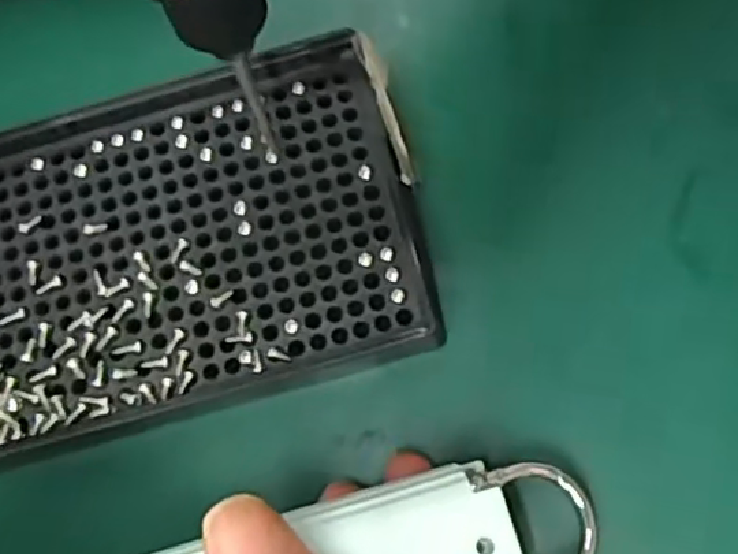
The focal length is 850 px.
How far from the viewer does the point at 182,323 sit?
23.5 cm

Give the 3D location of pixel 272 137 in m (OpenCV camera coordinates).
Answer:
(-0.027, -0.039, 0.242)

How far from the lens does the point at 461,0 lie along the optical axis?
0.837ft

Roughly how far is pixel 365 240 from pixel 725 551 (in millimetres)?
130

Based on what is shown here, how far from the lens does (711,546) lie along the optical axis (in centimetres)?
22.3

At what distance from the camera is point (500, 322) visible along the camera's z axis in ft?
0.78

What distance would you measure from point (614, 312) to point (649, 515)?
0.06 metres

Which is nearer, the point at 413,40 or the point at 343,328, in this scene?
the point at 343,328

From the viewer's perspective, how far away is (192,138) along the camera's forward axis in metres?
0.25

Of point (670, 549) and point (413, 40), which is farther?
point (413, 40)

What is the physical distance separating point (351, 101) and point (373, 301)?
5.8 cm

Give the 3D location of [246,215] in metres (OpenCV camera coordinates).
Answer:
(-0.033, -0.017, 0.238)

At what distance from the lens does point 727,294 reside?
231 mm

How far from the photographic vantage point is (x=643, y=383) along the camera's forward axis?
0.23 m

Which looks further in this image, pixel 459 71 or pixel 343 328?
pixel 459 71

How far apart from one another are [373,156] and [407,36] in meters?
0.04

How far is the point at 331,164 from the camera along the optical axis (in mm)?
238

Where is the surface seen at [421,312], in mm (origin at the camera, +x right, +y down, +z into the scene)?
(14, 9, 226)

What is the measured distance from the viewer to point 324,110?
242 millimetres

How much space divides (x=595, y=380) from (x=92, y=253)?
144mm

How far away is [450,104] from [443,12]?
0.03 metres
